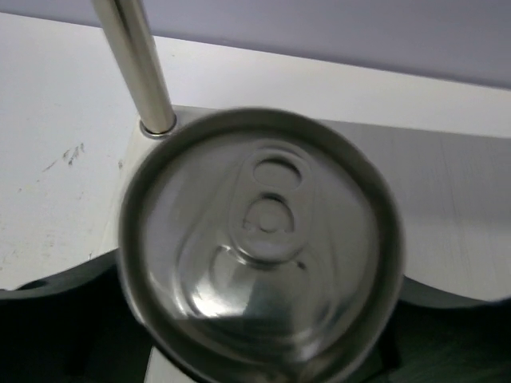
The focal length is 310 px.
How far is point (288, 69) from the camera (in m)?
0.353
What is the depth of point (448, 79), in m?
0.361
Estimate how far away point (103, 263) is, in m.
0.093
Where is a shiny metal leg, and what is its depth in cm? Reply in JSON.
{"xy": [123, 19], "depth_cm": 15.1}
